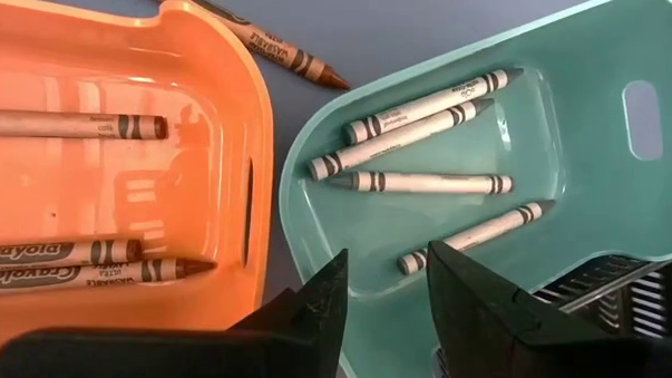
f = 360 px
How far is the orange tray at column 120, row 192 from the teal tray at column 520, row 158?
Roughly 17.8 cm.
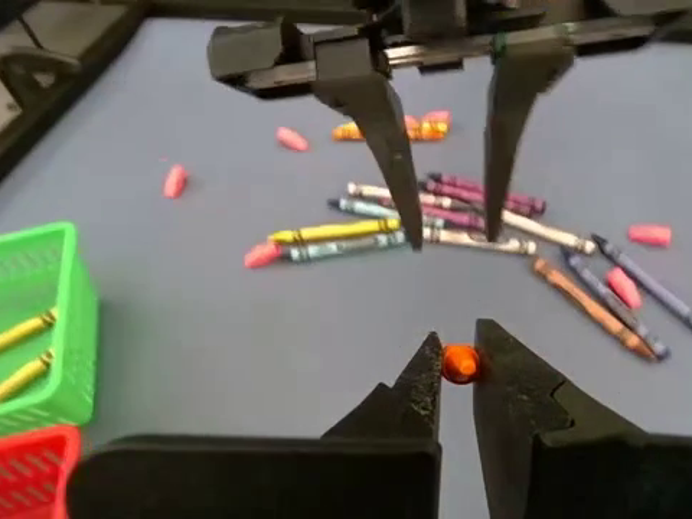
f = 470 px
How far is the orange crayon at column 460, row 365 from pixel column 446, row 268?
Roughly 22.7 cm.
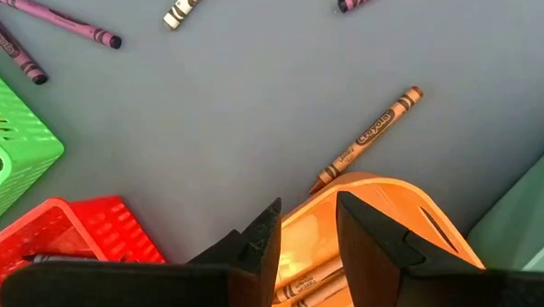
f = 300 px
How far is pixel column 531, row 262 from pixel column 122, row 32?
Roughly 25.8 cm.
